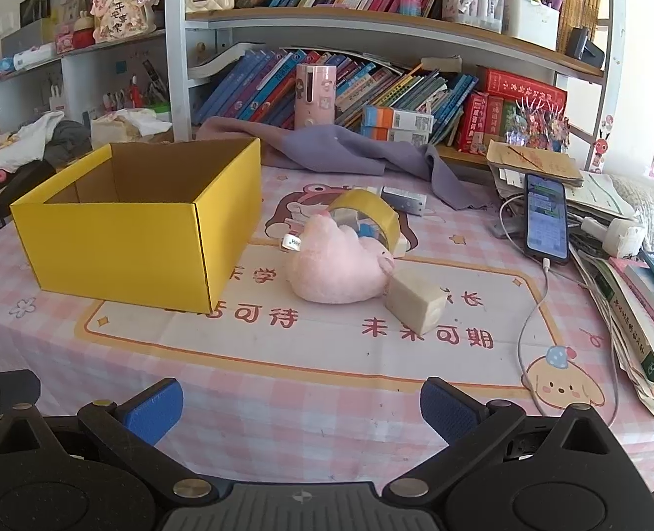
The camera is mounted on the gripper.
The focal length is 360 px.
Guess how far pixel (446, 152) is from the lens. 76.8 cm.
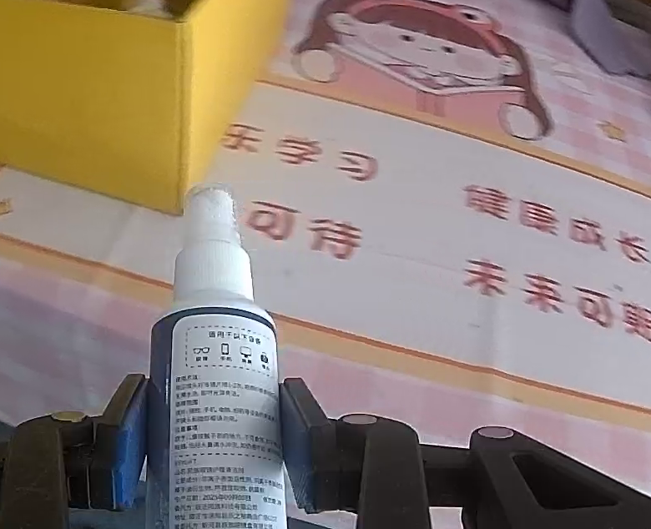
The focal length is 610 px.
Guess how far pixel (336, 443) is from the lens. 10.1 cm.
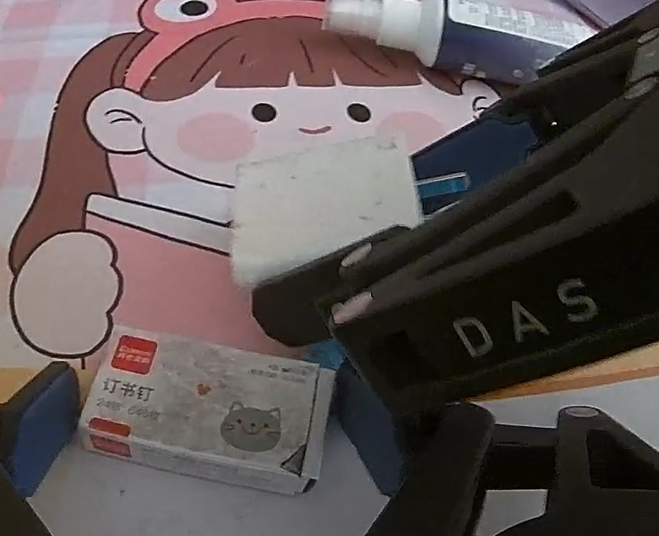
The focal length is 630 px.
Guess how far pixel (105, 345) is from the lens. 16.8 cm.
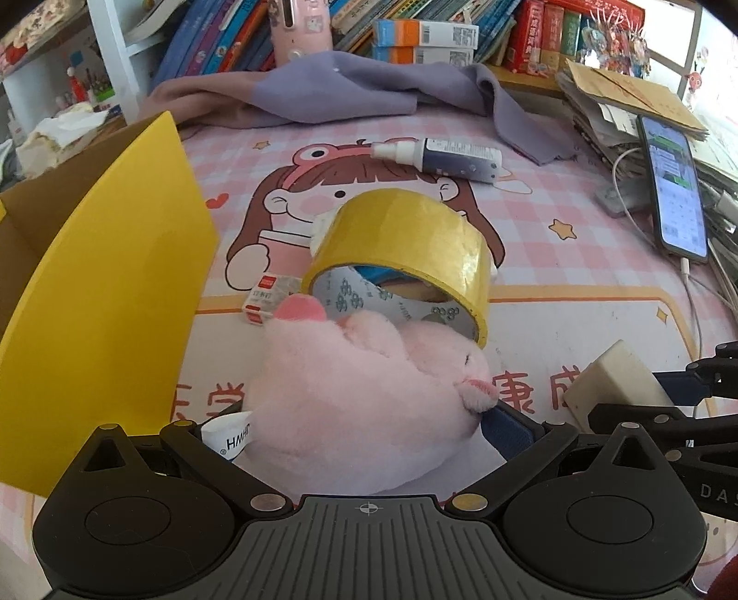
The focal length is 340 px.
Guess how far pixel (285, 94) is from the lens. 32.5 cm.
